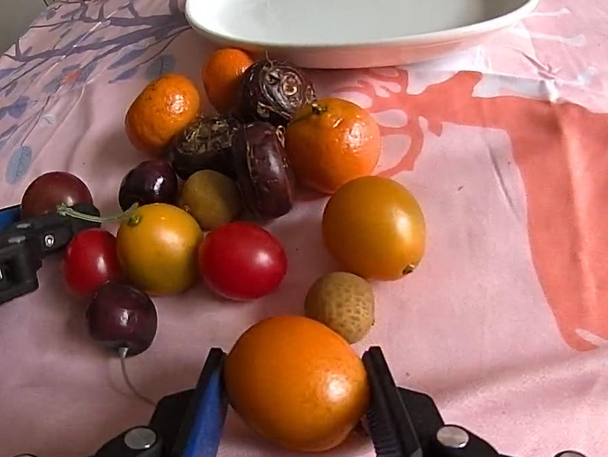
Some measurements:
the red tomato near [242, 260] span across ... 3cm.
